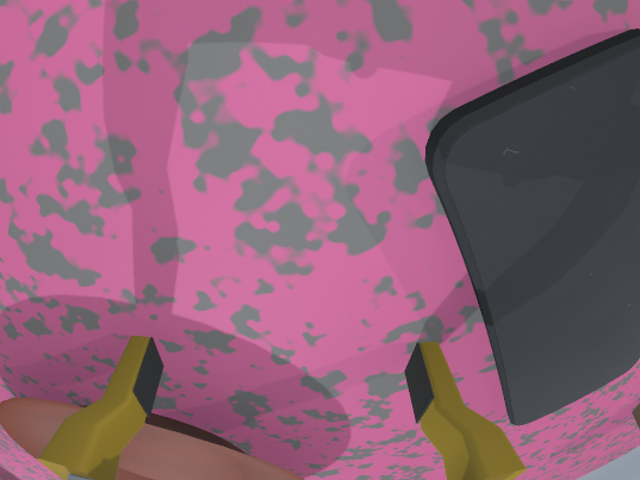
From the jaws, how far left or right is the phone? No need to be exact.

right by 6 centimeters

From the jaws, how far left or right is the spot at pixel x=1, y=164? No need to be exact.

left by 7 centimeters

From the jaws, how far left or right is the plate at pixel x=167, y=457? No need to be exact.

left by 6 centimeters

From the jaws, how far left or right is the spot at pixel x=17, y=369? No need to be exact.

left by 13 centimeters

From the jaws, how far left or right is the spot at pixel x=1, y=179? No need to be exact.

left by 7 centimeters

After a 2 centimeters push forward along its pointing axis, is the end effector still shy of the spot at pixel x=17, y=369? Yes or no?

no

